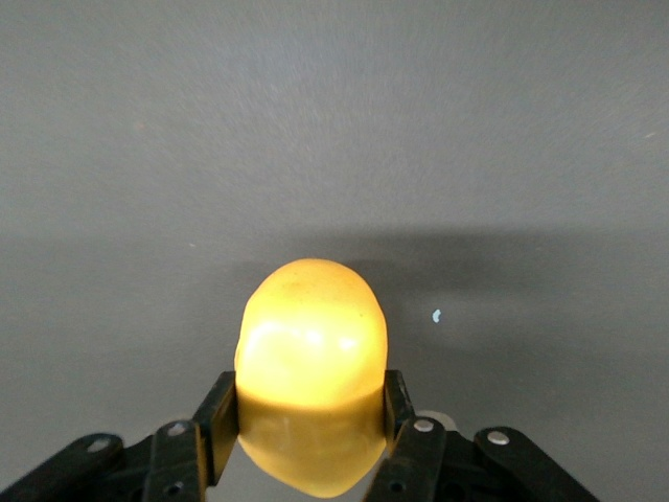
Operator: Work out how far the potato at [310, 366] is from the camera's viewpoint. I need it in mm. Digits only.
Robot: 132
Operator: Farther one, pixel [392, 42] or pixel [425, 434]?
Robot: pixel [392, 42]
Operator: How much distance separates the camera from pixel [599, 229]? I need it in mm. Digits only.
Robot: 188
Operator: what is distance of pixel [552, 30] to the camera
I need it in mm. Digits only.
Robot: 175
Operator: Compute the depth of pixel [548, 254] in camera coordinates. I need it in mm. Digits only.
Robot: 192
Operator: From the camera, how far is pixel [345, 26]? I need it in mm. Digits only.
Robot: 179
Operator: If I'm looking through this camera, how far away is pixel [388, 311]? I need it in mm. Digits only.
Robot: 200
